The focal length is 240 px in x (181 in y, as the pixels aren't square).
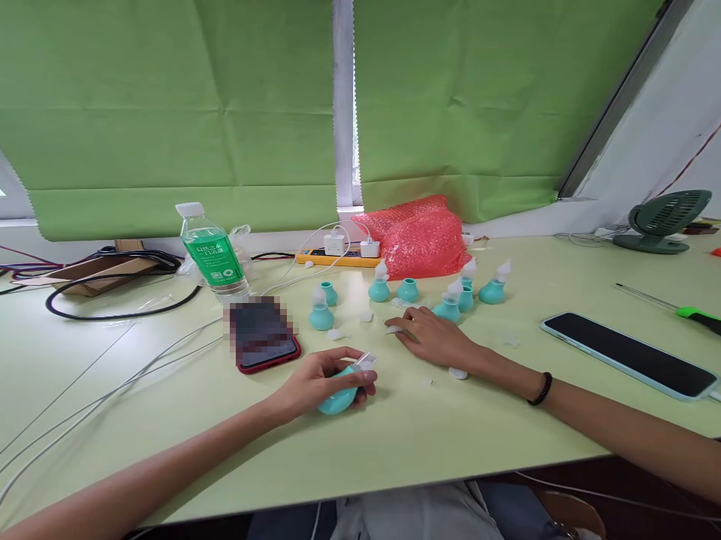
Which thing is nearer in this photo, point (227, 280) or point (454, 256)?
point (227, 280)

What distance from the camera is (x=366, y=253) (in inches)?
21.48

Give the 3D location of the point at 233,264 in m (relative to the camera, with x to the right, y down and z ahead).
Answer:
(-0.208, -0.013, 0.373)

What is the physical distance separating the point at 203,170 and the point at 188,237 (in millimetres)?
317

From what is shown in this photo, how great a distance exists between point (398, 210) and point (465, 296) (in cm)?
33.7

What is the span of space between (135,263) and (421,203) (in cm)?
68.6

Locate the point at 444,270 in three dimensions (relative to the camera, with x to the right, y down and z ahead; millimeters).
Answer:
(183, 3, 541)

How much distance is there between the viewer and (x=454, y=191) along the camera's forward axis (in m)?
0.625

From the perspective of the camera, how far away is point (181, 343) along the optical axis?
1.041ft

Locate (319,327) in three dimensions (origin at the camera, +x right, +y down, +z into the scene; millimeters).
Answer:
(-62, 115, 355)

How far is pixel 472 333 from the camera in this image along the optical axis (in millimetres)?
364

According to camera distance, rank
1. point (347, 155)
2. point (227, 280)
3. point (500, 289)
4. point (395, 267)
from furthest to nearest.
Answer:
point (347, 155), point (395, 267), point (500, 289), point (227, 280)

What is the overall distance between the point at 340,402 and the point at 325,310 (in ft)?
0.517

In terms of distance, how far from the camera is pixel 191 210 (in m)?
0.315

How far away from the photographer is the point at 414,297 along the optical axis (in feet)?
1.414

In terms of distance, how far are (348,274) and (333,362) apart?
306 mm

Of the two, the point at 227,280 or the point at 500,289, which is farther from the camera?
the point at 500,289

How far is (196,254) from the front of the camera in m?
0.336

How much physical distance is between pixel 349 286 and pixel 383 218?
236 mm

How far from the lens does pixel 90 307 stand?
40.1 cm

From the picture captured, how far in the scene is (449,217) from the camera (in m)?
0.549

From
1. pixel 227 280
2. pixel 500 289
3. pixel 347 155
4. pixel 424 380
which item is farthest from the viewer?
pixel 347 155
